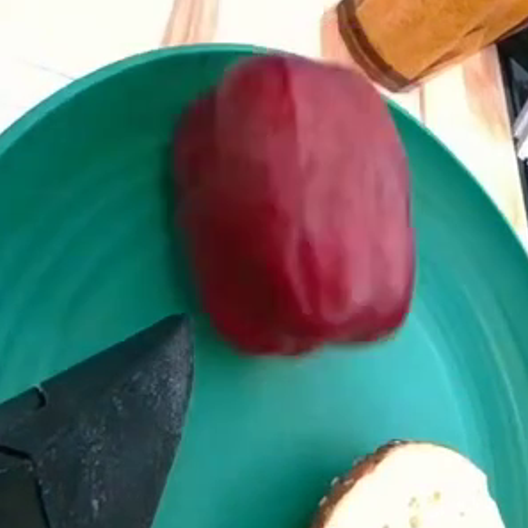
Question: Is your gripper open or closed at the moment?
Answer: I can't tell for sure, because only one black finger is clearly visible at the left edge.

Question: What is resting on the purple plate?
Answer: The plate is green, not purple; it holds a dark red object and a piece of bread.

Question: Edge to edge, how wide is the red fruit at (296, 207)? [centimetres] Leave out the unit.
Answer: 6.4

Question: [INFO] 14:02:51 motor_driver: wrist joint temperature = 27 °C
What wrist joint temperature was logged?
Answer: The logged wrist joint temperature was 27 °C.

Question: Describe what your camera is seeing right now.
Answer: A shiny dark red item that looks like an apple or pepper sits on a green plate with a seeded piece of bread near the bottom edge, a black gripper finger at the left, and a brownish-orange cylindrical object on the wooden surface behind.

